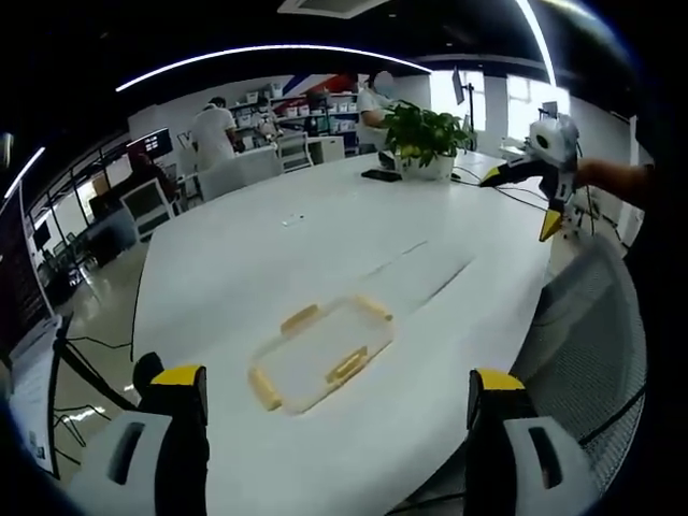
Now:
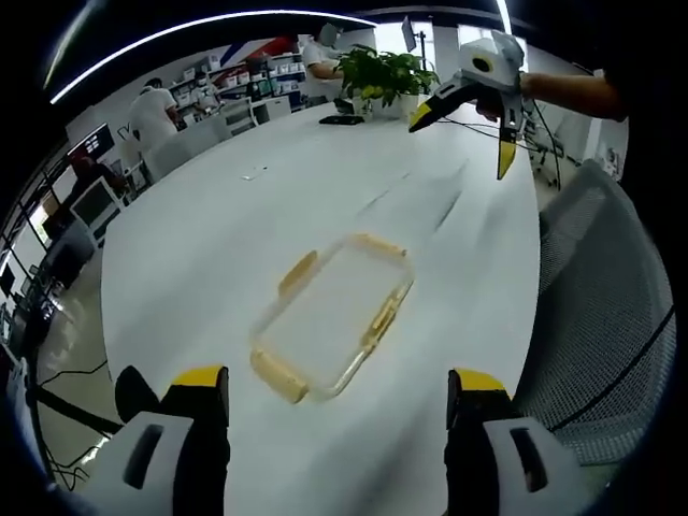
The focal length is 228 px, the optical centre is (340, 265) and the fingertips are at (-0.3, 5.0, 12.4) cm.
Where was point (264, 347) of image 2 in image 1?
[259, 367]
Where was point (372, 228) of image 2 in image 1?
[371, 291]
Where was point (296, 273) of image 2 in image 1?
[297, 319]
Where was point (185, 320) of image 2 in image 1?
[205, 332]
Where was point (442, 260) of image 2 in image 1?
[421, 329]
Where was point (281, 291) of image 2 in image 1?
[282, 330]
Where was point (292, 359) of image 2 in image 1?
[276, 380]
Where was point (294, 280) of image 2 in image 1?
[294, 323]
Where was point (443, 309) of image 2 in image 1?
[407, 369]
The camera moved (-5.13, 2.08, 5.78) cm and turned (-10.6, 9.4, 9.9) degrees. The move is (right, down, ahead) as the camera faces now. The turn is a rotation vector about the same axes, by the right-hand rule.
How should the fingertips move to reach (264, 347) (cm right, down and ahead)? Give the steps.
Match in image 1: (259, 367)
Lens distortion: noticeable, but triangulation still works here
Corrected for the turn = (259, 367) rotated by (10.6, -9.4, -9.9) degrees = (237, 340)
Shift in x = 237 - 264 = -27 px
Pixels from centre = 237 - 340 = -103 px
Depth = (focal length * move right - pixels from centre * move ahead) / shift = (228 * (-5.13) - (-103) * 5.78) / (-27) = (-1169.64 - (-595.34)) / (-27) = -574.3 / (-27) = 21.3 cm
Right of the camera ~ -7.7 cm
Down from the camera ~ 8.3 cm
From the fingertips = (right, down, depth) - fingertips = (-7.7, 8.3, 21.3) - (-0.3, 5.0, 12.4) = (-7.4, 3.3, 8.9) cm
Between the fingers? no
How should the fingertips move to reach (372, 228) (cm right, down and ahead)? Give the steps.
Match in image 1: (371, 291)
Lens distortion: small
Corrected for the turn = (371, 291) rotated by (10.6, -9.4, -9.9) degrees = (334, 246)
Shift in x = 334 - 372 = -38 px
Pixels from centre = 334 - 340 = -6 px
Depth = (focal length * move right - pixels from centre * move ahead) / shift = (228 * (-5.13) - (-6) * 5.78) / (-38) = (-1169.64 - (-34.68)) / (-38) = -1134.96 / (-38) = 29.9 cm
Right of the camera ~ 4.3 cm
Down from the camera ~ -5.0 cm
From the fingertips = (right, down, depth) - fingertips = (4.3, -5.0, 29.9) - (-0.3, 5.0, 12.4) = (4.6, -10.0, 17.5) cm
Between the fingers? no
